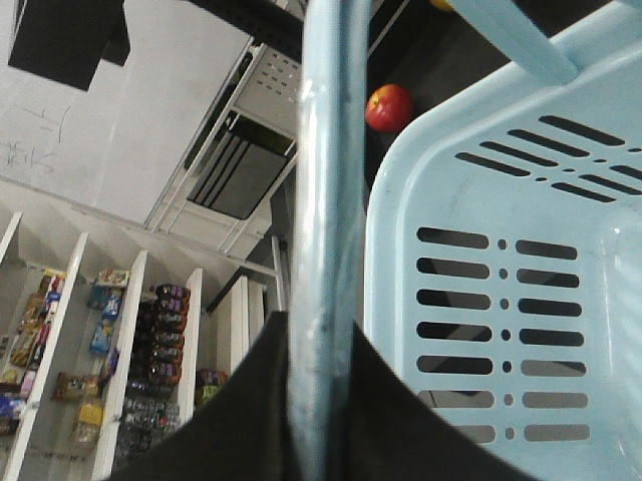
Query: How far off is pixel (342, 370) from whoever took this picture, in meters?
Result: 0.083
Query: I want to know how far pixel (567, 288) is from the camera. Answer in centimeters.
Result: 28.5
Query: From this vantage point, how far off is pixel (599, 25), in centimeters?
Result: 15.8
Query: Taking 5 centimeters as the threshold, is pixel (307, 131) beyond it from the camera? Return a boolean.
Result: true
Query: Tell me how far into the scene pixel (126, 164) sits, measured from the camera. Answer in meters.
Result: 2.005
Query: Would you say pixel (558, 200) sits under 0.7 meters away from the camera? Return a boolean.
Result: true
